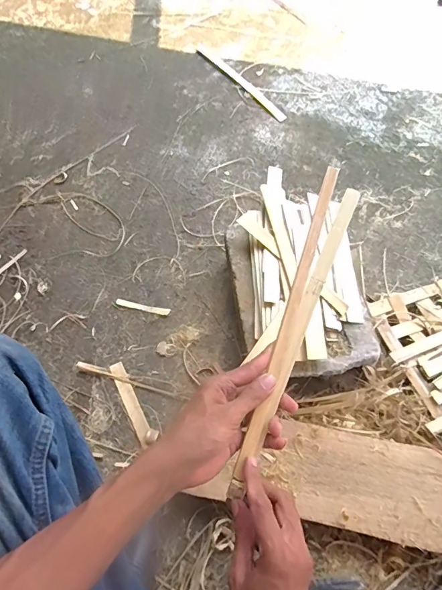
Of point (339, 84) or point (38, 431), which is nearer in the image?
point (38, 431)

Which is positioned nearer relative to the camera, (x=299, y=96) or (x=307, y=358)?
(x=307, y=358)

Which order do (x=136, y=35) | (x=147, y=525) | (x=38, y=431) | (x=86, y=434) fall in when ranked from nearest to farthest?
(x=38, y=431) → (x=147, y=525) → (x=86, y=434) → (x=136, y=35)

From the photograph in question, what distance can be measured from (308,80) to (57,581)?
3.576ft

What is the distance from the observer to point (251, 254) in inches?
26.96

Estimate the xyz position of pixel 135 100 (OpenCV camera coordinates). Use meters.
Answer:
(-0.208, -0.472, 1.004)

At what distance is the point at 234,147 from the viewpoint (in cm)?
93.3

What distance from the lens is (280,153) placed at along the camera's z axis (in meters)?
0.922

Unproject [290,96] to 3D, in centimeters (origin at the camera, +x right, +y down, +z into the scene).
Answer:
(16.7, -47.8, 99.6)

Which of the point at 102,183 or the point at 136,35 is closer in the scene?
the point at 102,183

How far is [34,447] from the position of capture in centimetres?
34.4

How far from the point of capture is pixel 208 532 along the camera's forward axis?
58.9 cm

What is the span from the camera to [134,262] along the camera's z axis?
810 mm

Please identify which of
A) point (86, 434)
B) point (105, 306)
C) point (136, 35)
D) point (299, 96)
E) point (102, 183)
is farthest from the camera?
point (136, 35)

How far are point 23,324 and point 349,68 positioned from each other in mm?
966

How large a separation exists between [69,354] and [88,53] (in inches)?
32.23

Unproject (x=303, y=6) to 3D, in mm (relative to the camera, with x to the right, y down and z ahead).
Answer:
(230, -803, 1149)

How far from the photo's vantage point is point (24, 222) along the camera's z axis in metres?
0.857

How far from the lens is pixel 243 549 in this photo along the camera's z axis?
37.2cm

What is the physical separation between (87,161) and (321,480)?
0.793m

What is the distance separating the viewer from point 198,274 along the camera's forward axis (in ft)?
2.599

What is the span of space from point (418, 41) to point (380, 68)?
0.148 metres

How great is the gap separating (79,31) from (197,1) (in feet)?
1.123
